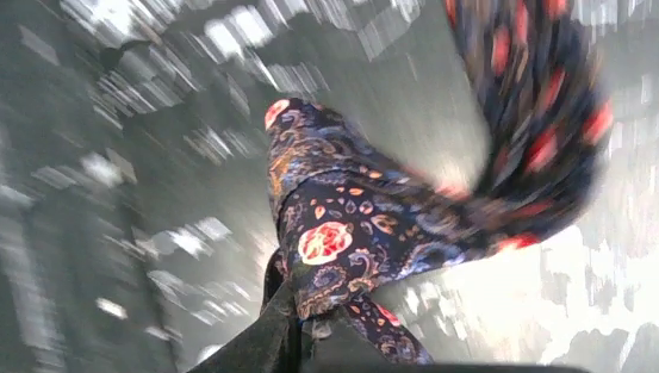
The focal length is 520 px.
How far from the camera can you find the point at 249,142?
27.3 centimetres

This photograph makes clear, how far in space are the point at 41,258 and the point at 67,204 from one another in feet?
0.109

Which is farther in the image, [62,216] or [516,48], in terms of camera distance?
[62,216]

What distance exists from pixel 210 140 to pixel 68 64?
91mm

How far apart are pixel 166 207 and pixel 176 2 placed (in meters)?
0.109

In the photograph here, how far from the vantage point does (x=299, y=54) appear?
273mm

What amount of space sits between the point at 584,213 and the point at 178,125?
212mm

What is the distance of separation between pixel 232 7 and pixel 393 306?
0.579 ft

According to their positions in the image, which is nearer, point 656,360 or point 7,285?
point 656,360

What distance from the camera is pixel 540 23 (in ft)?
0.832

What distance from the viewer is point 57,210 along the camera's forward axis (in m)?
0.282

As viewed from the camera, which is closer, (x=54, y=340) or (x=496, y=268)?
(x=496, y=268)

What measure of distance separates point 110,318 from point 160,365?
0.123 feet

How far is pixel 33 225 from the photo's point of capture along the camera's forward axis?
28.3 cm

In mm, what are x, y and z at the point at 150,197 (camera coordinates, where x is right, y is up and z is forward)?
(-95, -6, 276)

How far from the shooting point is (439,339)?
0.255m

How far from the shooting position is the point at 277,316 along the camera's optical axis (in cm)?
10.9

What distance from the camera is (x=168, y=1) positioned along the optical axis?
0.283m

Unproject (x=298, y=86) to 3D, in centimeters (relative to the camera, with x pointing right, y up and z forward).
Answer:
(-1.6, 5.1, 27.2)

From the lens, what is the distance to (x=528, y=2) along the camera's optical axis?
25.5cm

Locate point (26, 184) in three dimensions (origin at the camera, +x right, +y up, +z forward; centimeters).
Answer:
(-16.7, 0.1, 28.5)
